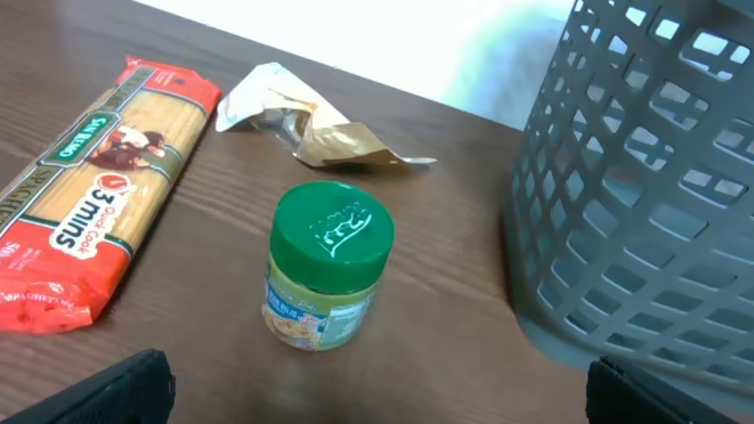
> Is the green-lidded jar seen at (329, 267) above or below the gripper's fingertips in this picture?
Above
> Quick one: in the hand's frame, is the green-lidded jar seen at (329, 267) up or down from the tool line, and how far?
Down: 1.6 inches
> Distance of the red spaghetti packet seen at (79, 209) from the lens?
Approx. 10.3 inches
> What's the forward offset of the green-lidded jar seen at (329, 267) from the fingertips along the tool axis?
Approx. 4.3 inches
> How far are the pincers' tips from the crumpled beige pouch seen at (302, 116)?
Approx. 13.6 inches
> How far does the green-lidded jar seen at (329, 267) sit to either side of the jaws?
Left: 0.9 inches
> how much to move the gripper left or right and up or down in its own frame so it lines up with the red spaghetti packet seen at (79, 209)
Left: 7.2 inches; down: 1.4 inches
